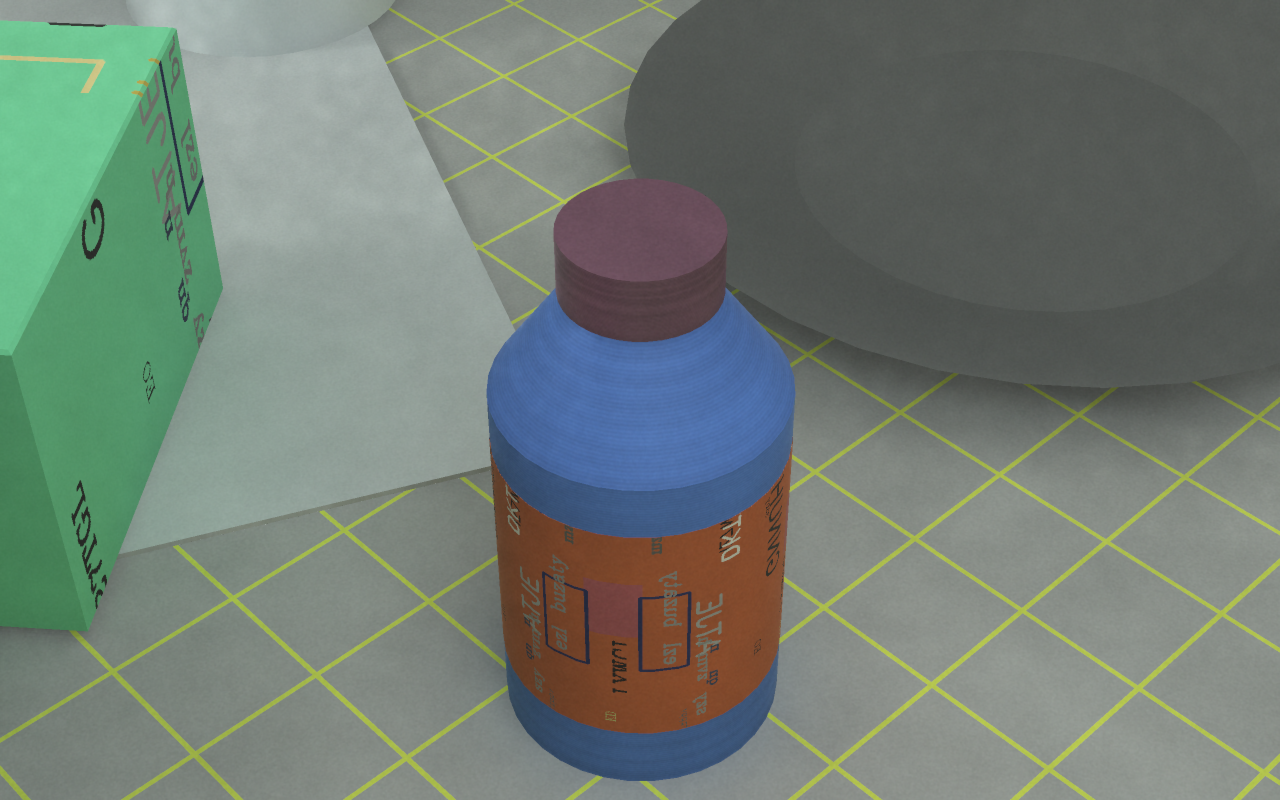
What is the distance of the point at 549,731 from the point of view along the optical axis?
394 millimetres

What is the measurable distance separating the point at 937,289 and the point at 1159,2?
0.15 metres

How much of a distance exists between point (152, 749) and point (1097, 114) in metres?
0.33

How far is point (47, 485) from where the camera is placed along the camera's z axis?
0.39 m

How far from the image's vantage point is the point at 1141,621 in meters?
0.42

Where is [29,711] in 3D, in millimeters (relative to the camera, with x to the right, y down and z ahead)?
(-126, 65, 407)

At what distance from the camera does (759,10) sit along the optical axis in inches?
23.25

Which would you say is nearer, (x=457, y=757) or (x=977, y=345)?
(x=457, y=757)

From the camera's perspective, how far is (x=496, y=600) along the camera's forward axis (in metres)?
0.43

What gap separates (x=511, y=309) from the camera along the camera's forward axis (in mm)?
508

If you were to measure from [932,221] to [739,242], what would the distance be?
0.195ft

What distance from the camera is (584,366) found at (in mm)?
340

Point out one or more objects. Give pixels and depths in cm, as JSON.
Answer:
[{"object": "plate", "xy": [988, 176], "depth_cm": 54.5}]

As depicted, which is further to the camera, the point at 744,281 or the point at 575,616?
the point at 744,281

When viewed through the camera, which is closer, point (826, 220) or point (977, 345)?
point (977, 345)

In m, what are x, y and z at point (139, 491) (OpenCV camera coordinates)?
(-0.115, 0.021, 0.451)

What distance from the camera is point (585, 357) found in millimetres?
340

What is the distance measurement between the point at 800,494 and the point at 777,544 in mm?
84
